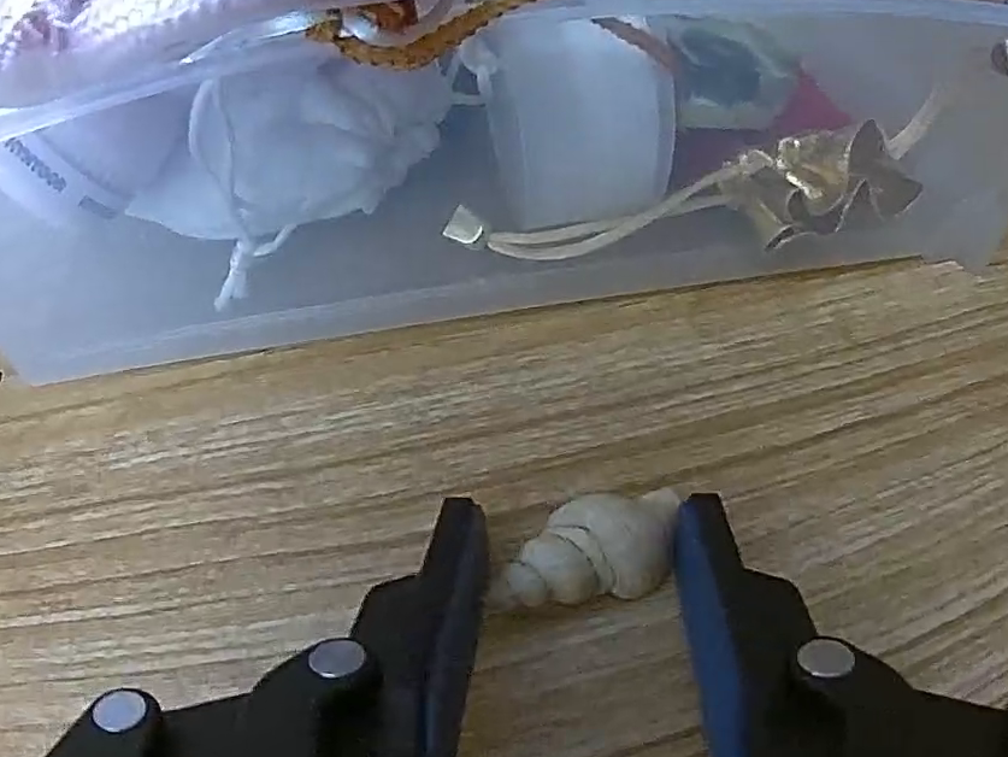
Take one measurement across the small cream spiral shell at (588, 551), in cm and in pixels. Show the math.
True size ≈ 1.9 cm
Edge pixels: (584, 495), (593, 600)
Size in the image = √((593 − 584)² + (600 − 495)²) = 105 px
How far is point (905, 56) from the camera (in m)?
0.123
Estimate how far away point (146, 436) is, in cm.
14.3
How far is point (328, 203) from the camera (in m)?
0.130
